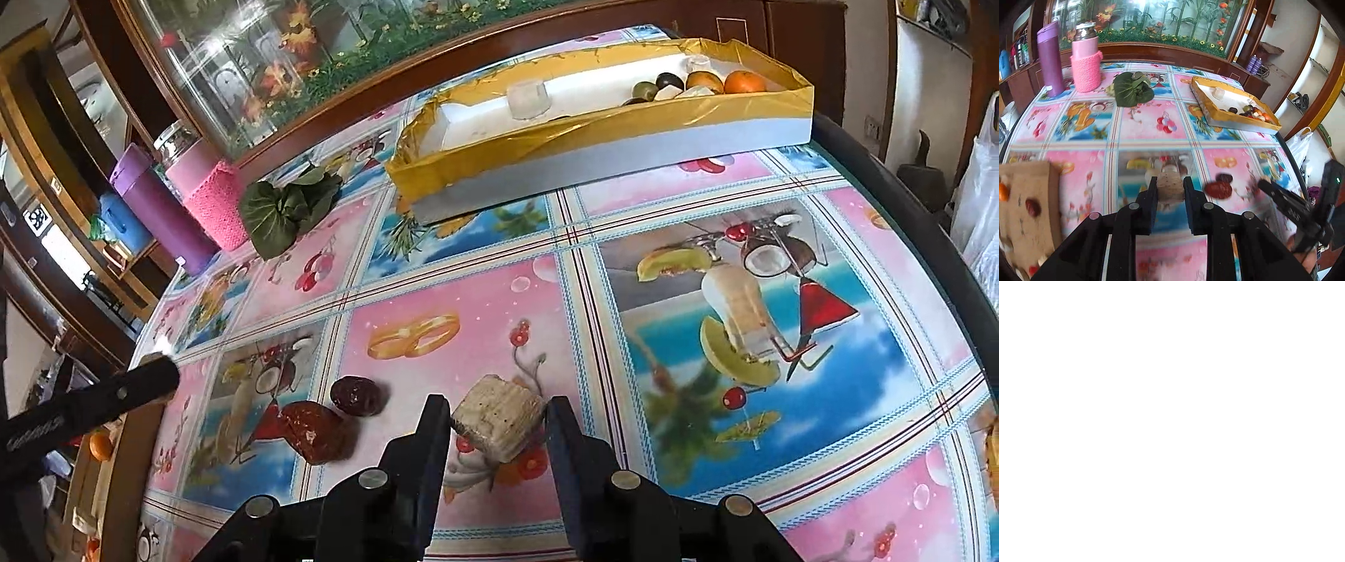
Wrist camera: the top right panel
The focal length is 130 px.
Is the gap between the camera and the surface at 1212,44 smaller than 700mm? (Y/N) N
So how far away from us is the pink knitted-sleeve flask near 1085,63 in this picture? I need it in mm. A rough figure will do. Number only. 217
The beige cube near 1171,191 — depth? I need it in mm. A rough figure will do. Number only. 103
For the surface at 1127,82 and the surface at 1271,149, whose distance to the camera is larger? surface at 1271,149
